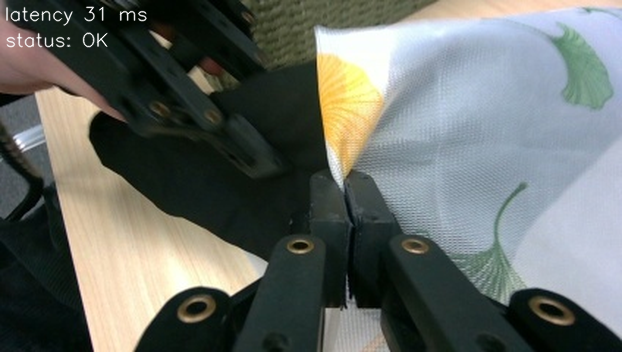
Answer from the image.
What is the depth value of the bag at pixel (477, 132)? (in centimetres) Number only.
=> 15.6
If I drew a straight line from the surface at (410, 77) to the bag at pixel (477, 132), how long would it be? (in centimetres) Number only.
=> 5.1
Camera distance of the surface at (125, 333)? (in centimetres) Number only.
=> 21.4
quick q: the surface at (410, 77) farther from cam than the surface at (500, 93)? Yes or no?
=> No
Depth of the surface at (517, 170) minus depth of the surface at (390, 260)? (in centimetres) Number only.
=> 10.0
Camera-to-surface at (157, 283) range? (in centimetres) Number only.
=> 22.9
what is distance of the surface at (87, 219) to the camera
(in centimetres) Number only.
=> 26.3
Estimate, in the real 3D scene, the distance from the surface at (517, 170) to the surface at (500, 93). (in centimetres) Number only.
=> 4.3
